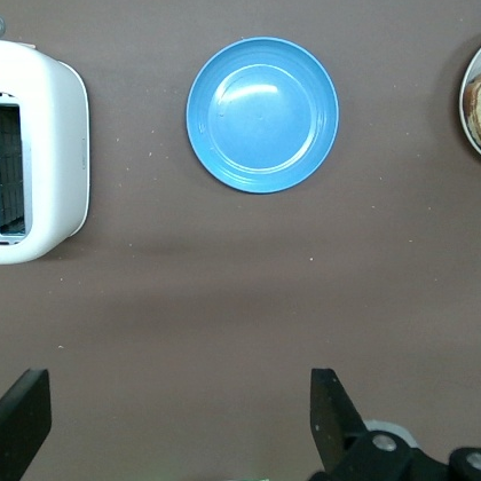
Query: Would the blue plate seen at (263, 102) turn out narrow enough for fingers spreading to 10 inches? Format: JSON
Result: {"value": true}
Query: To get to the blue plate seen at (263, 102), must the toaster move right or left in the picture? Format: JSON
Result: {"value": "right"}
